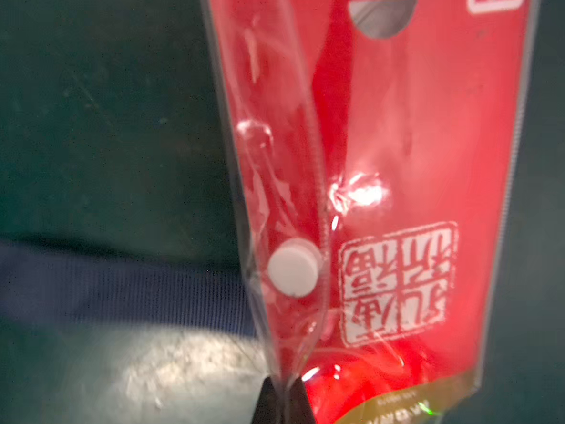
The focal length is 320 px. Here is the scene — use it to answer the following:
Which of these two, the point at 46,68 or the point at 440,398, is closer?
the point at 46,68

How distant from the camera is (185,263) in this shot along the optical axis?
4.58 inches

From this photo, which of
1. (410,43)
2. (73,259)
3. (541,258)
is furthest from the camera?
(541,258)

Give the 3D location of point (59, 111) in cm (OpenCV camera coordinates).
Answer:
(-7.3, -3.0, 10.1)

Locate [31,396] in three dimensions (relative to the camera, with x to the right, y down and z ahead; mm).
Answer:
(-99, 67, 119)

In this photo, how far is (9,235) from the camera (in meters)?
0.107

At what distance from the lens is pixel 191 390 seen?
0.126 m

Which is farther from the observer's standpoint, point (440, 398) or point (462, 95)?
point (440, 398)

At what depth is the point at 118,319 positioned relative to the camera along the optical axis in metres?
0.117

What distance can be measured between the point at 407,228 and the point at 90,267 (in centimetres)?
11.0

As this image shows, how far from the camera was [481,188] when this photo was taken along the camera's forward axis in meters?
0.112

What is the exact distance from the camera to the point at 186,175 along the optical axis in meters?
0.110

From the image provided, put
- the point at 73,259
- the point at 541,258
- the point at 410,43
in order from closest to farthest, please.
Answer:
1. the point at 410,43
2. the point at 73,259
3. the point at 541,258

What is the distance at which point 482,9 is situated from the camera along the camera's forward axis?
0.310ft

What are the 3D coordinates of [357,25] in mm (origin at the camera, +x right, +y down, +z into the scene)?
(20, -46, 86)

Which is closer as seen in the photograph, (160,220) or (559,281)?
(160,220)

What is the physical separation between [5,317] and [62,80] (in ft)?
0.271

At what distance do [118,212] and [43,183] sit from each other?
26mm

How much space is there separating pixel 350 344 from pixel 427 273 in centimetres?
3.4

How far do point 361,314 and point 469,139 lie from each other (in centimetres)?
6.2

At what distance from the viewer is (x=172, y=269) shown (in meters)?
0.115

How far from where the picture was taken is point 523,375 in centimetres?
14.2

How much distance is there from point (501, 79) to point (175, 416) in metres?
0.163
